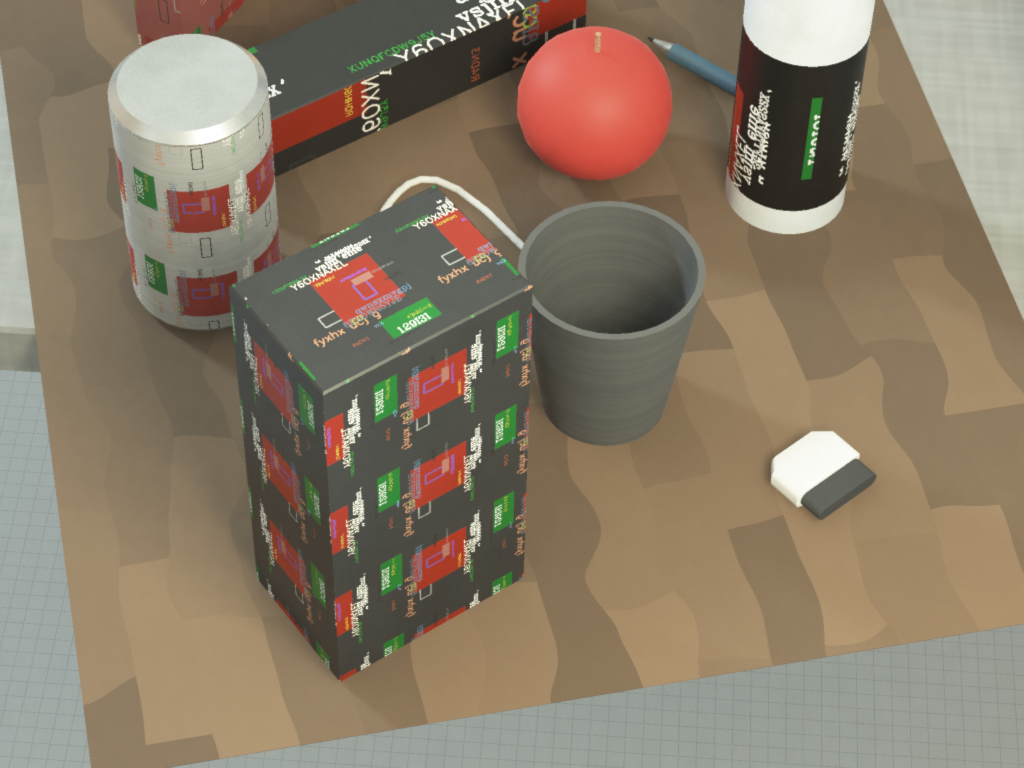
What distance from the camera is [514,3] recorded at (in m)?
1.276

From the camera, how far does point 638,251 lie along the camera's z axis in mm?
1143

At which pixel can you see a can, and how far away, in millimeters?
(194, 174), 1113 millimeters

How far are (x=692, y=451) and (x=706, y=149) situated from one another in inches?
7.16

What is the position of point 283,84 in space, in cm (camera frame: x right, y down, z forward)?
(-10.4, -13.7, 123.9)

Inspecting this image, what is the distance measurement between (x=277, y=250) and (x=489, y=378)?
8.77 inches

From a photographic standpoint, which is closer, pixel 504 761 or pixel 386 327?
pixel 386 327

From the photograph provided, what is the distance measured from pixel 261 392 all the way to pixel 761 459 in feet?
0.835

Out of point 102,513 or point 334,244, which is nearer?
point 334,244

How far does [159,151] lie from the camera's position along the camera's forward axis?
1104 millimetres

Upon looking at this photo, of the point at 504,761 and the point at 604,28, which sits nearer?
the point at 604,28

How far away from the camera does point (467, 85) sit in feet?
4.228

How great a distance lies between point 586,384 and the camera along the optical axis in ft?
3.657

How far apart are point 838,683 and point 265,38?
777mm

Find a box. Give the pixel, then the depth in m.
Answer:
(385, 427), 0.974 m

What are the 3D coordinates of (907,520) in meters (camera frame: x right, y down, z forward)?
(0.165, 0.057, 1.130)

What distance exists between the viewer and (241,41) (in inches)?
51.65

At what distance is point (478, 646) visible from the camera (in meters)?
1.086

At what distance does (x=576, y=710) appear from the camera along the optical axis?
1.880m
